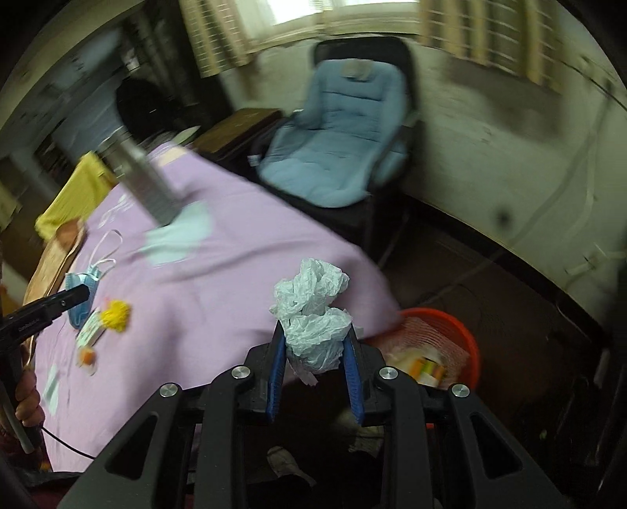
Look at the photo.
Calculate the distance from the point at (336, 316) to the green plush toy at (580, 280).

not found

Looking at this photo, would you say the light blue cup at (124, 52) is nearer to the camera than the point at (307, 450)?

no light blue cup in view

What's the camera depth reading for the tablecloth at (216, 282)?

27.5 centimetres

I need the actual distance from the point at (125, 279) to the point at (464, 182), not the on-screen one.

112.1 centimetres

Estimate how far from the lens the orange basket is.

34.1 centimetres

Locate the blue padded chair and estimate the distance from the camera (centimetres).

(337, 149), 85.0 centimetres

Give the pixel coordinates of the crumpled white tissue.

(314, 313)

